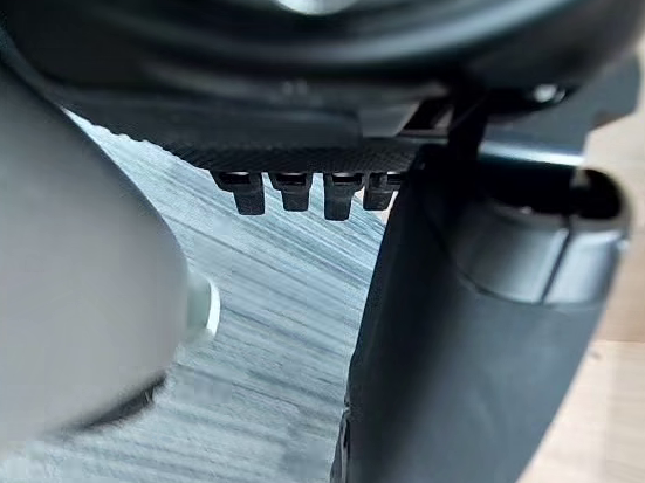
Prompt: Need depth of the spot at (118, 413) from the camera.
Response: About 14.7cm from the camera.

Prompt: The spot at (163, 421) is how far from the camera?
Response: It's 45.0cm away.

Prompt: how far the spot at (272, 257) from the spot at (118, 413)
Response: Straight line: 41.3cm.

Prompt: in the picture how much farther away the spot at (249, 405) is than the spot at (457, 260)
Response: Roughly 46.0cm.

